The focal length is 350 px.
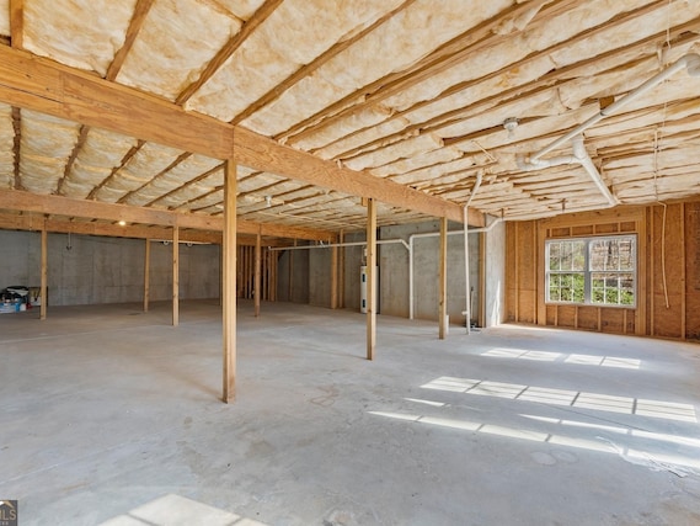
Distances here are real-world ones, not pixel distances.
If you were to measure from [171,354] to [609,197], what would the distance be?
22.1 feet

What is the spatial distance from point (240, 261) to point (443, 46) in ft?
40.2

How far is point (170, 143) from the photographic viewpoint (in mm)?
2630

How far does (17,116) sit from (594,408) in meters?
5.51

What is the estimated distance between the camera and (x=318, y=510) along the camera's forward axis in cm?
169

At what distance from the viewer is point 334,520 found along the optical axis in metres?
1.62

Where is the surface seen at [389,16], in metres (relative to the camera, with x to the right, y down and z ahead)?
(0.19, -1.24, 1.77)

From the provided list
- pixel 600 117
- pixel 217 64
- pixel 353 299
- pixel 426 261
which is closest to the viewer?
pixel 217 64

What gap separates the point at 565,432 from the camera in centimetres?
264

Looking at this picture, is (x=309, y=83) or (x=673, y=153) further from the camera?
(x=673, y=153)

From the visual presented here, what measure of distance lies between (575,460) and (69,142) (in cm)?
493

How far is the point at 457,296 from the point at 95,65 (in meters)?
7.42

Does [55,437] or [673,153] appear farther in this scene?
[673,153]

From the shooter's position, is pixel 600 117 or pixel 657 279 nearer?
pixel 600 117

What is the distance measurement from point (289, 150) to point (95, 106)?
1665mm

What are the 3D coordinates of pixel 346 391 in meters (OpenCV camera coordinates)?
(-0.05, 1.25, 3.39)

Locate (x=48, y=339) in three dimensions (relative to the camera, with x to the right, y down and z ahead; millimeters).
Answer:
(-5014, 1267, 5516)

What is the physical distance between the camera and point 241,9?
1684 mm

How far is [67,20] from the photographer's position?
1.72 metres

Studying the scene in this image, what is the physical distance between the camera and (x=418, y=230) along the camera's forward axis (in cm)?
880

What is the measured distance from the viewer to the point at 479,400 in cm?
324

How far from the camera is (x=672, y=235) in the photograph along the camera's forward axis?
21.2 ft

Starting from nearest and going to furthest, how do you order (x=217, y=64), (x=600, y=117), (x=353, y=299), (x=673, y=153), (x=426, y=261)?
(x=217, y=64) → (x=600, y=117) → (x=673, y=153) → (x=426, y=261) → (x=353, y=299)
